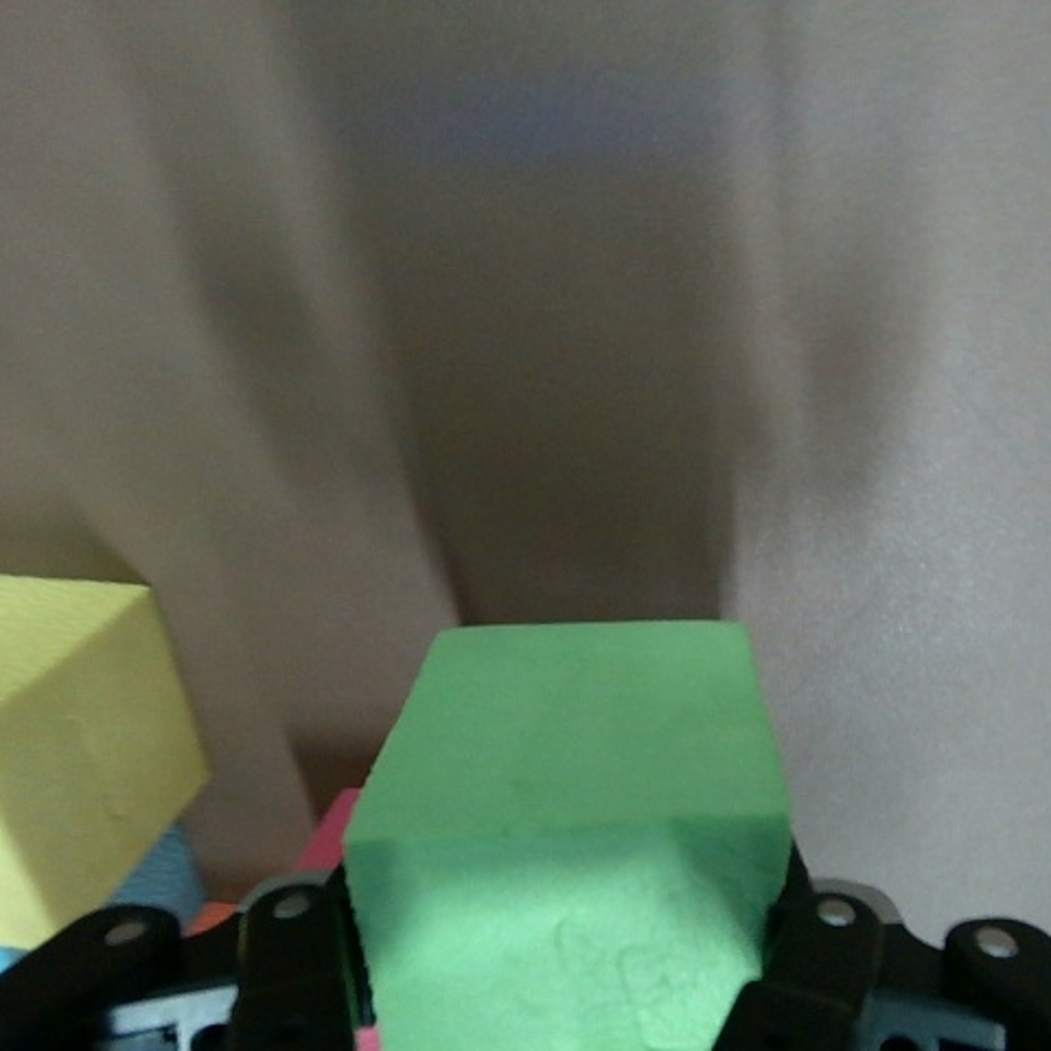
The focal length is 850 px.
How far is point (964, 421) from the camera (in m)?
0.17
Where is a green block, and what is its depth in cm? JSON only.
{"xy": [568, 841], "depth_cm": 11.1}
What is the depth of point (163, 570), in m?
0.21
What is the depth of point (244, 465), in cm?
19.5
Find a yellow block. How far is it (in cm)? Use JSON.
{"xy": [66, 743], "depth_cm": 19.1}
